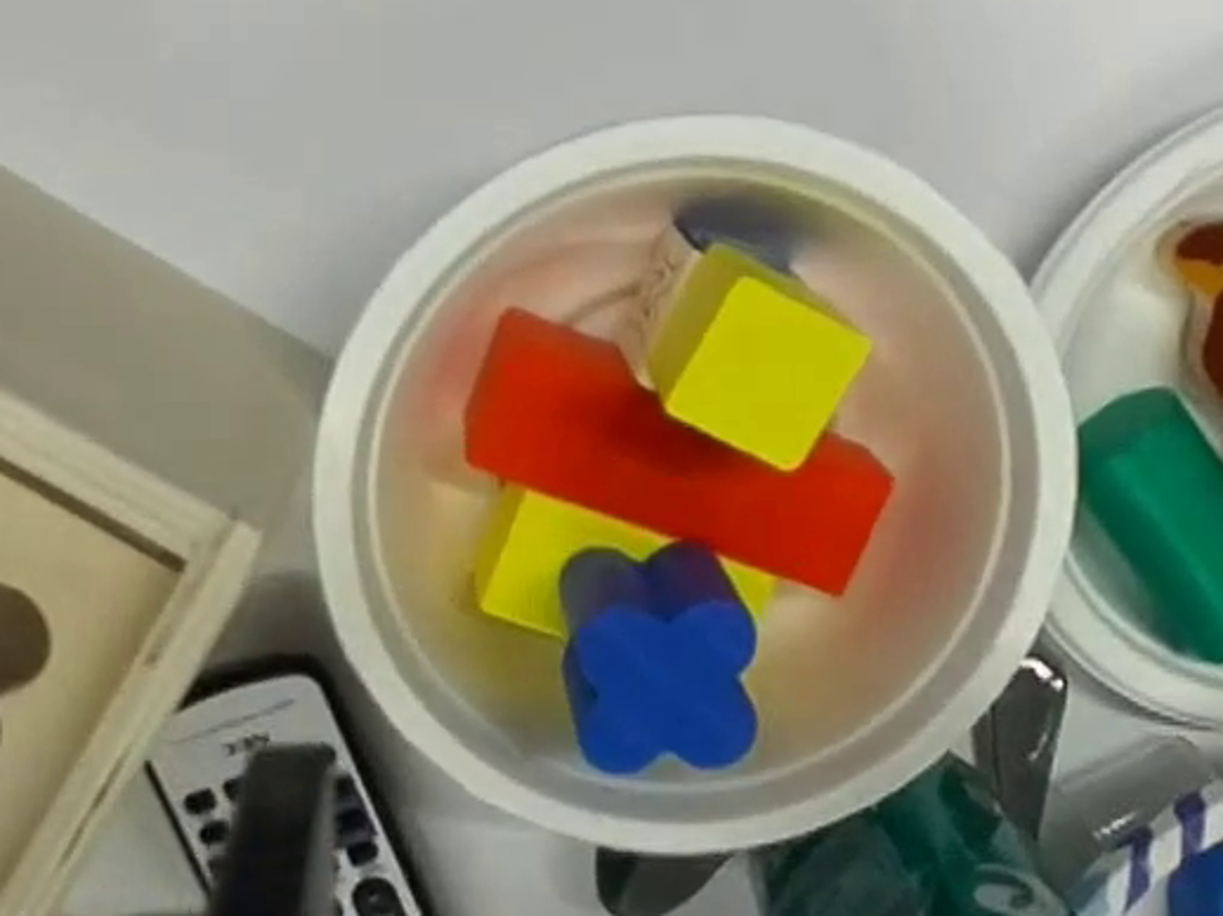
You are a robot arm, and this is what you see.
**the yellow cube at <754, 352>, width
Give it in centimetres. Answer in JSON.**
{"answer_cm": 4}

**Let's figure out how wide the blue clover-shaped block at <659, 652> is. Give it in centimetres. Answer in JSON.**
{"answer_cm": 4}

**Width across the white bowl at <881, 671>, please. Give it in centimetres. Answer in JSON.**
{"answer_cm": 15}

**What's the depth to the white bowl at <881, 671> (centimetres)? Answer in JSON.**
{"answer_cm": 38}

**How far is the yellow cube at <754, 352> located from the red block at <577, 435> (centimetres)? Answer in JSON.**
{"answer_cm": 5}

